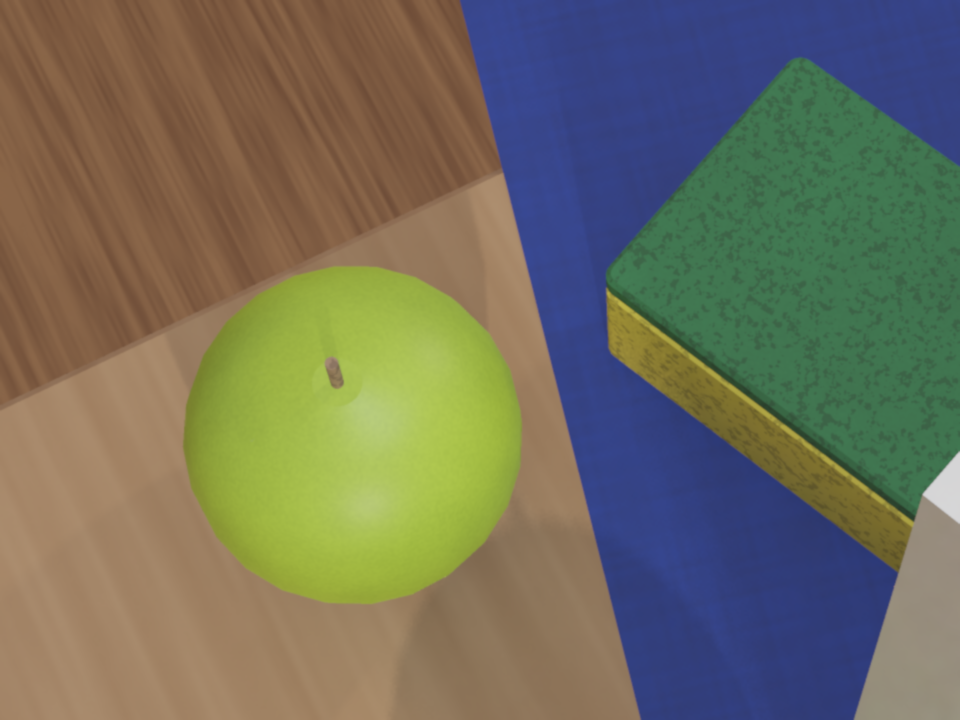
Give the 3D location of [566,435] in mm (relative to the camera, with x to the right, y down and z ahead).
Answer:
(17, 15, 567)

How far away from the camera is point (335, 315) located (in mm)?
517

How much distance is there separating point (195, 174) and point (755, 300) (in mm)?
1003

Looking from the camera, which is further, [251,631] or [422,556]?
[251,631]

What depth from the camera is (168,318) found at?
1.481m

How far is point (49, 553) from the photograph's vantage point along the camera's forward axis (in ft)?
1.853

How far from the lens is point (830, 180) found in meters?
0.539

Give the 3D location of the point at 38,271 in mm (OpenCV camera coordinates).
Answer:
(-235, -47, 1494)

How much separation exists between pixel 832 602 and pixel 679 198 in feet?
0.280

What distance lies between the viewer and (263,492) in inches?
20.16

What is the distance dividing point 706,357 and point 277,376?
0.081 m

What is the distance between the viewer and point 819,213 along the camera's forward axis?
1.761 feet

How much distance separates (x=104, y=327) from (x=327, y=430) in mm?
988

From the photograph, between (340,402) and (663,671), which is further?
(663,671)

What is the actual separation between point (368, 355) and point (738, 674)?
0.101m

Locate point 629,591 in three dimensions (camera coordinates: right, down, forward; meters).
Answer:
(0.030, 0.046, 0.555)

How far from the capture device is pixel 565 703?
1.799 feet

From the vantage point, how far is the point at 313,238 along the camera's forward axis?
1492mm

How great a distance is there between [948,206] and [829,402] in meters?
0.046

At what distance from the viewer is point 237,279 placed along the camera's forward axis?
1.486 meters
